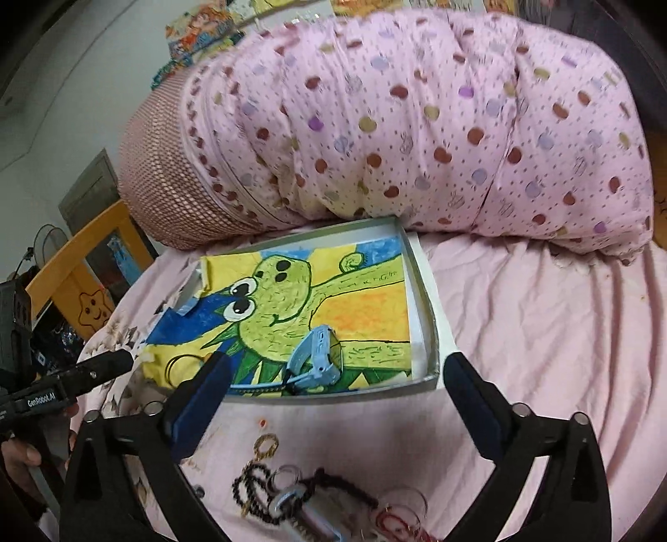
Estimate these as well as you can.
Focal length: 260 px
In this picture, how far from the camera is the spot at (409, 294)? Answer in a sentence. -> Seen from the camera, the spot at (409, 294) lies at a depth of 29 cm.
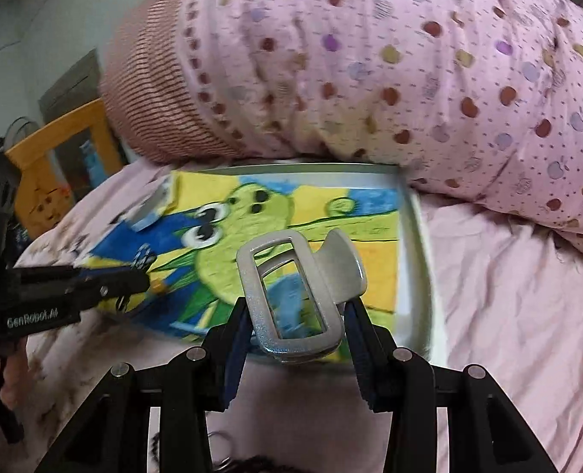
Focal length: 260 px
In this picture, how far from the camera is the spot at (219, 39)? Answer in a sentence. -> Seen from the camera, the spot at (219, 39) lies at a depth of 24 cm.
